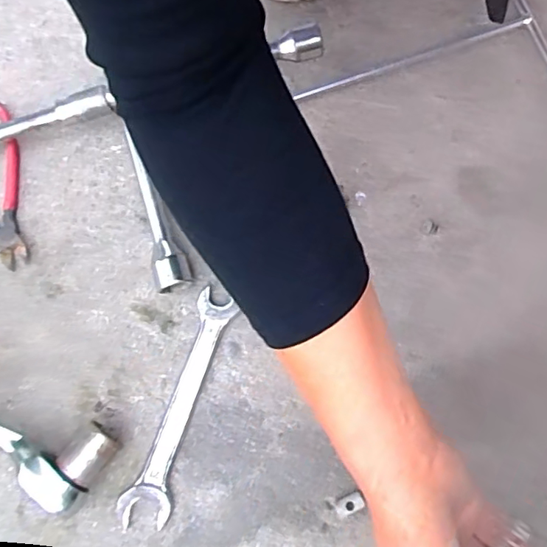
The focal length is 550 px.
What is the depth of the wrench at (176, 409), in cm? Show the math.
Edges: (216, 302), (125, 529)
Physical span across the line of sight ~ 19.1 cm
Span in pixels = sqrt((216 - 125)**2 + (529 - 302)**2) = 245 px
Distance from the camera = focal length * physical span / span in pixels = 550 * 19.1 / 245 = 42.9 cm
